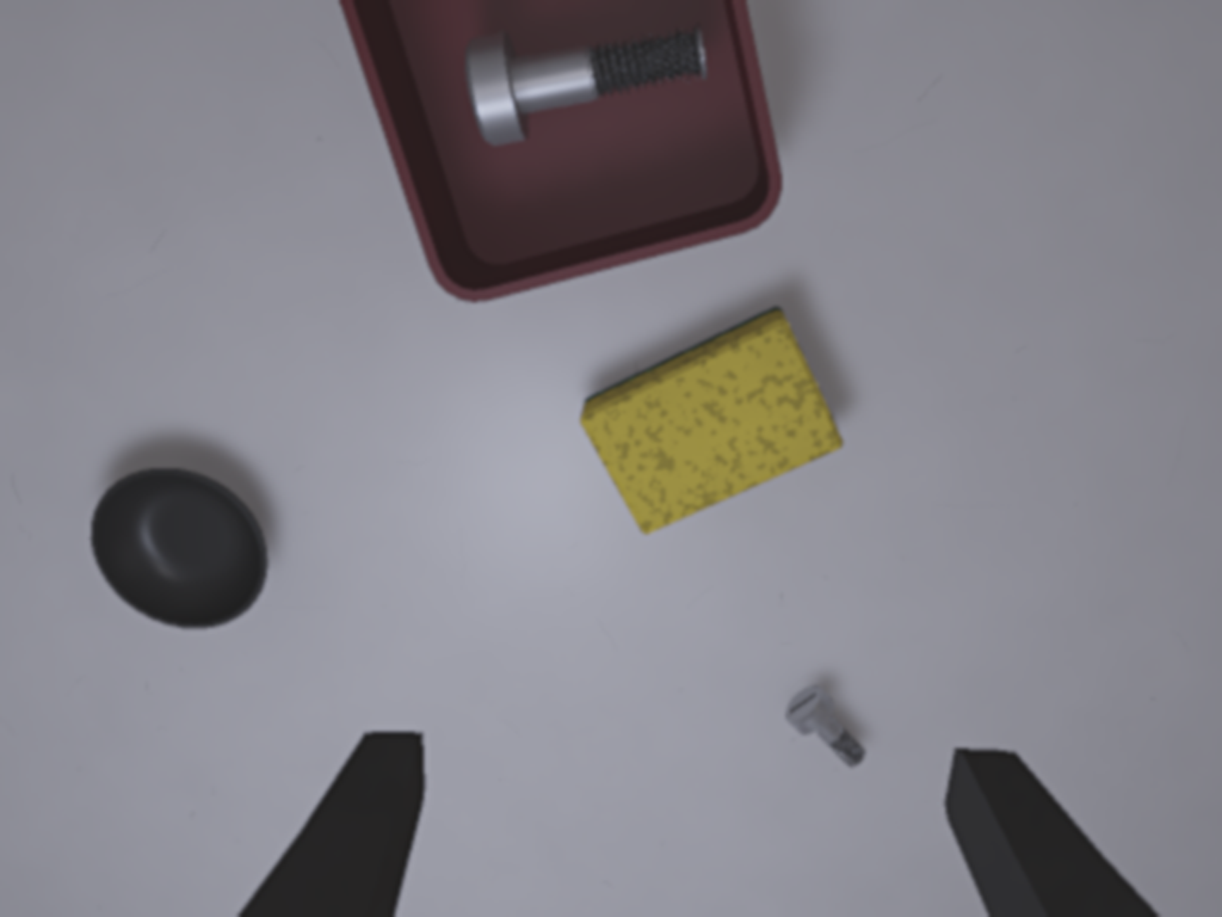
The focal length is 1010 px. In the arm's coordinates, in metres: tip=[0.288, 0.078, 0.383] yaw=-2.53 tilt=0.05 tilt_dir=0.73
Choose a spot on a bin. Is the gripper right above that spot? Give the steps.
Bin: pixel (574, 158)
Spot straight below the gripper: (676, 242)
Gap right in the picture ≈ -0.042 m
Gap up in the picture ≈ 0.032 m
Picture right, in the arm's axes = (cos(yaw), sin(yaw)) = (cos(-2.53), sin(-2.53)) = (-0.819, -0.574)
Picture up, in the arm's axes = (-sin(yaw), cos(yaw)) = (0.574, -0.819)
Move = gap right × picture right + gap up × picture up = -0.042 × (-0.819, -0.574) + 0.032 × (0.574, -0.819) = (0.053, -0.002) m
New position = tip + move = (0.288, 0.078) + (0.053, -0.002) = (0.341, 0.076) m
Length of the move = √(0.053² + (-0.002)²) = 0.053 m
Lined up (within 0.02 m)? 0.053 ≥ 0.02, so no
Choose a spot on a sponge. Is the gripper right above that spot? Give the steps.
Sponge: pixel (710, 421)
Spot straight below the gripper: (676, 242)
Gap right in the picture ≈ 0.018 m
Gap up in the picture ≈ -0.067 m
Picture right, in the arm's axes = (cos(yaw), sin(yaw)) = (cos(-2.53), sin(-2.53)) = (-0.819, -0.574)
Picture up, in the arm's axes = (-sin(yaw), cos(yaw)) = (0.574, -0.819)
Move = gap right × picture right + gap up × picture up = 0.018 × (-0.819, -0.574) + (-0.067) × (0.574, -0.819) = (-0.053, 0.045) m
New position = tip + move = (0.288, 0.078) + (-0.053, 0.045) = (0.235, 0.123) m
Length of the move = √((-0.053)² + 0.045²) = 0.070 m
Lined up (within 0.02 m)? 0.070 ≥ 0.02, so no
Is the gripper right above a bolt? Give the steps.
Bolt: pixel (566, 75)
Spot straight below the gripper: (676, 242)
Gap right in the picture ≈ -0.043 m
Gap up in the picture ≈ 0.063 m
Picture right, in the arm's axes = (cos(yaw), sin(yaw)) = (cos(-2.53), sin(-2.53)) = (-0.819, -0.574)
Picture up, in the arm's axes = (-sin(yaw), cos(yaw)) = (0.574, -0.819)
Move = gap right × picture right + gap up × picture up = -0.043 × (-0.819, -0.574) + 0.063 × (0.574, -0.819) = (0.071, -0.027) m
New position = tip + move = (0.288, 0.078) + (0.071, -0.027) = (0.359, 0.051) m
Length of the move = √(0.071² + (-0.027)²) = 0.076 m
Lined up (within 0.02 m)? 0.076 ≥ 0.02, so no
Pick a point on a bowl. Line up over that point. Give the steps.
Bowl: pixel (180, 548)
Spot straight below the gripper: (676, 242)
Gap right in the picture ≈ -0.224 m
Gap up in the picture ≈ -0.150 m
Picture right, in the arm's axes = (cos(yaw), sin(yaw)) = (cos(-2.53), sin(-2.53)) = (-0.819, -0.574)
Picture up, in the arm's axes = (-sin(yaw), cos(yaw)) = (0.574, -0.819)
Move = gap right × picture right + gap up × picture up = -0.224 × (-0.819, -0.574) + (-0.150) × (0.574, -0.819) = (0.097, 0.251) m
New position = tip + move = (0.288, 0.078) + (0.097, 0.251) = (0.385, 0.329) m
Length of the move = √(0.097² + 0.251²) = 0.269 m
Lined up already (within 0.02 m)? 0.269 ≥ 0.02, so no
